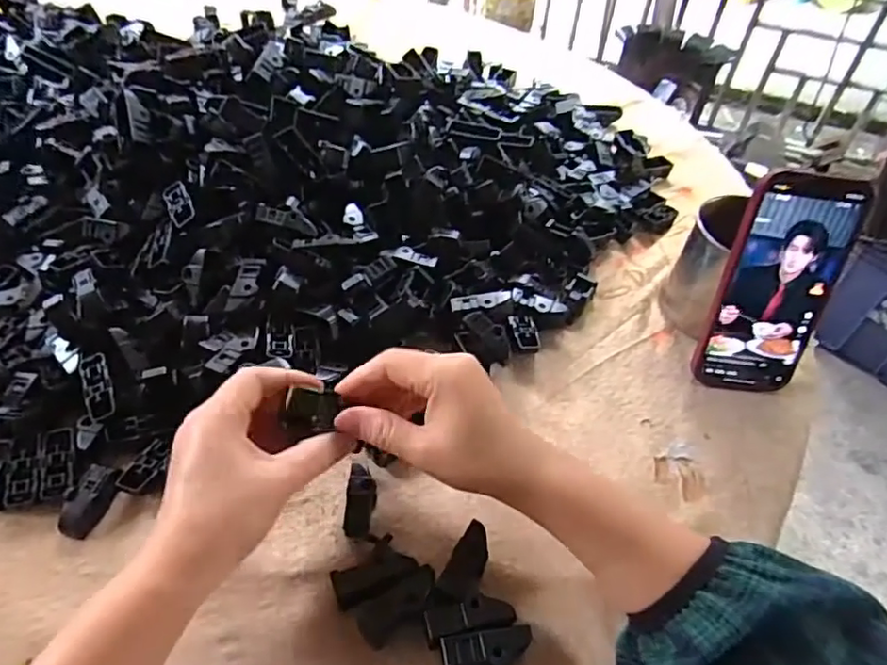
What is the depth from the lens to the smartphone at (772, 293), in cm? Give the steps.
Edges: (818, 173), (738, 390)
Real size across the line of sight ≈ 16.7 cm
Apparent size = √((818 − 738)² + (390 − 173)²) = 231 px
Focal length ≈ 590 px
Depth = focal length × real size / apparent size = 590 × 16.7 / 231 = 42.7 cm
